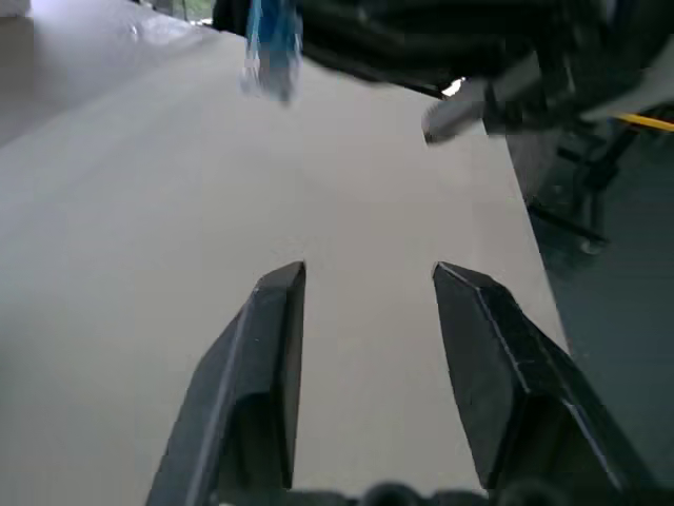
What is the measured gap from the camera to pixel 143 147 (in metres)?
0.313

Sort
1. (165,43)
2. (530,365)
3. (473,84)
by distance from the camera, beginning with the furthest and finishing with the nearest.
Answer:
(165,43) > (473,84) > (530,365)

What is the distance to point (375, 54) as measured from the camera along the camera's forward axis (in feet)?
0.334

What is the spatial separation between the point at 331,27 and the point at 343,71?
14 mm

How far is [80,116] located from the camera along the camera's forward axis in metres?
0.326

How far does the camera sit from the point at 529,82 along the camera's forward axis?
0.389ft

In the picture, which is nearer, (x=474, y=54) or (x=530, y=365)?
(x=530, y=365)

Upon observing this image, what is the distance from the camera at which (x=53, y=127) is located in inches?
12.12

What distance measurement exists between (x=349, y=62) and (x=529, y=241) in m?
0.283

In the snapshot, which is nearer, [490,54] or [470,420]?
[470,420]

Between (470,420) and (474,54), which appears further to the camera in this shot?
(474,54)

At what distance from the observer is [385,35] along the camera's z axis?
0.095m

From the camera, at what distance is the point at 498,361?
0.213 ft

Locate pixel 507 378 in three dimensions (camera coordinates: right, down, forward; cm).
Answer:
(2.6, 1.9, 6.2)

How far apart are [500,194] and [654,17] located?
0.972 ft

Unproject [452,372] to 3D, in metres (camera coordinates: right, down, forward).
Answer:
(0.025, 0.025, 0.089)

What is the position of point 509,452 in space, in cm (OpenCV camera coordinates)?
(2.7, 3.1, 6.4)

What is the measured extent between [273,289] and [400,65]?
67mm

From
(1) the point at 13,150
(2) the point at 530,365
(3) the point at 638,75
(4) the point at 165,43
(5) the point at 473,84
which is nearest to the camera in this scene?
(2) the point at 530,365

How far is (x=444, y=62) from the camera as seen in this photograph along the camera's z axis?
0.352 ft

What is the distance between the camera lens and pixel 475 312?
0.075 metres

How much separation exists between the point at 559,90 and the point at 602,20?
18mm
